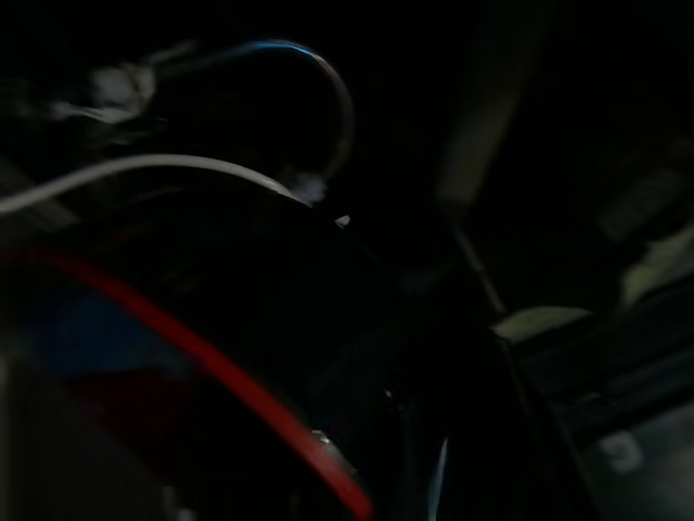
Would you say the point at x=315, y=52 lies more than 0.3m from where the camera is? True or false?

True

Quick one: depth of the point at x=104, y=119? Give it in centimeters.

37.7

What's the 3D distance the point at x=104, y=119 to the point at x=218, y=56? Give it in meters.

0.115

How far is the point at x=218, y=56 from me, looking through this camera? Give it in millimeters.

402

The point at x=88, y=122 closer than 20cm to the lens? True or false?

False

